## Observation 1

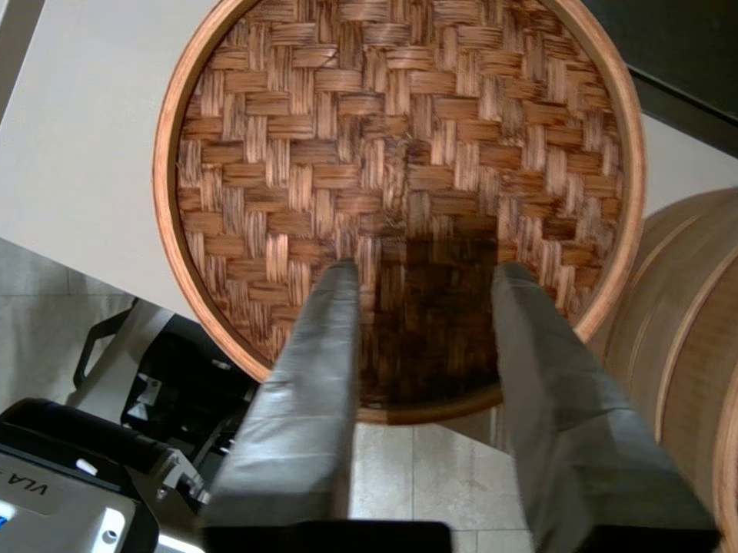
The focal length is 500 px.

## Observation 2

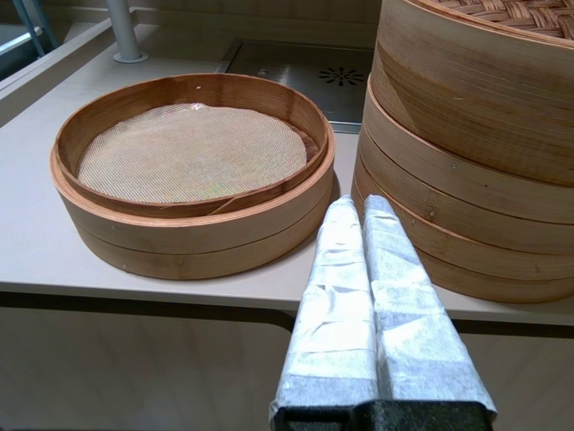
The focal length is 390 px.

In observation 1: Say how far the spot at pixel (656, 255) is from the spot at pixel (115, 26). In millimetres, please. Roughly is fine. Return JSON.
{"value_mm": 376}
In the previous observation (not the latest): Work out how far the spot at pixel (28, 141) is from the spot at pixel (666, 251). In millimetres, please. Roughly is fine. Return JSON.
{"value_mm": 422}
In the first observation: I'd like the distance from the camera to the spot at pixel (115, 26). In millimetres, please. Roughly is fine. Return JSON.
{"value_mm": 336}
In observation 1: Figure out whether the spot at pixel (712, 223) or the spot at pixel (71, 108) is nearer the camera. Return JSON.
{"value": "spot at pixel (712, 223)"}
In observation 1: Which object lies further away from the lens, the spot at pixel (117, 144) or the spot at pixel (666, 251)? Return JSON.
{"value": "spot at pixel (117, 144)"}
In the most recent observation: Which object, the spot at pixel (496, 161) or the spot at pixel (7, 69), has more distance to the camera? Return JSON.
{"value": "spot at pixel (7, 69)"}
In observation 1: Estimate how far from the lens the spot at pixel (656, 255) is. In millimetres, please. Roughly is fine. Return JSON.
{"value_mm": 287}
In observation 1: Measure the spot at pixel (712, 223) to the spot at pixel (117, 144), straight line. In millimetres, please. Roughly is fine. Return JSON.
{"value_mm": 376}
